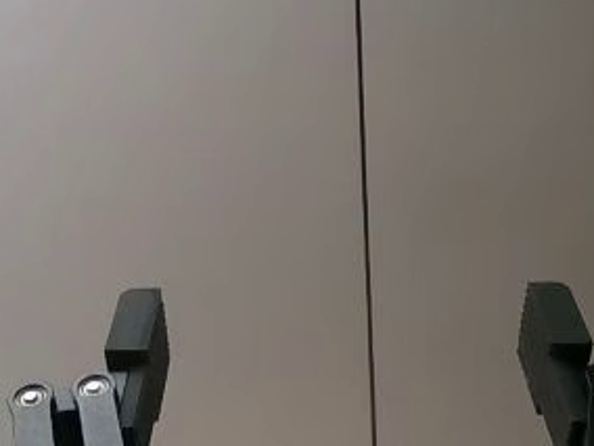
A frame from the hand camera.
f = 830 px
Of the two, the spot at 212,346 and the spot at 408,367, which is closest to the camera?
spot at 212,346
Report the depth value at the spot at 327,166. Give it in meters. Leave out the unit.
0.567
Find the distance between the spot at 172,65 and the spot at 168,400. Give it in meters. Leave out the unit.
0.223
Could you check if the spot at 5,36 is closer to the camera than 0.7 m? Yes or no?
yes
